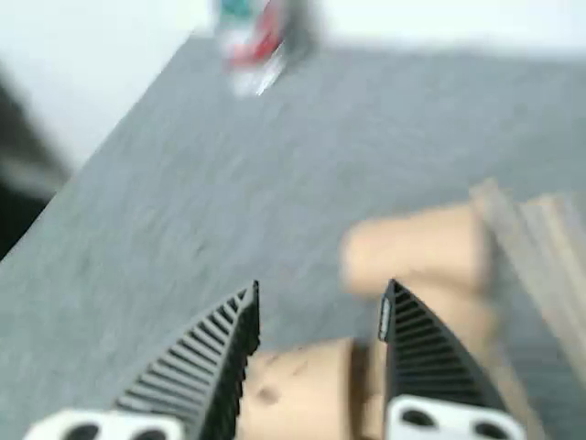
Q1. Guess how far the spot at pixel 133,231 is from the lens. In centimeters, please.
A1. 41.8

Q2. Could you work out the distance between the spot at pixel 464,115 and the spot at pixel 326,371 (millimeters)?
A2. 299

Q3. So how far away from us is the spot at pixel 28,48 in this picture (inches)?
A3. 29.5

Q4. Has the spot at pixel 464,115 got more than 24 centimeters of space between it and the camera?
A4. yes

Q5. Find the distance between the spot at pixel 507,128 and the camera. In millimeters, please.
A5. 394

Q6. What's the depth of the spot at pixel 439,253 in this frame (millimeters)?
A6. 263

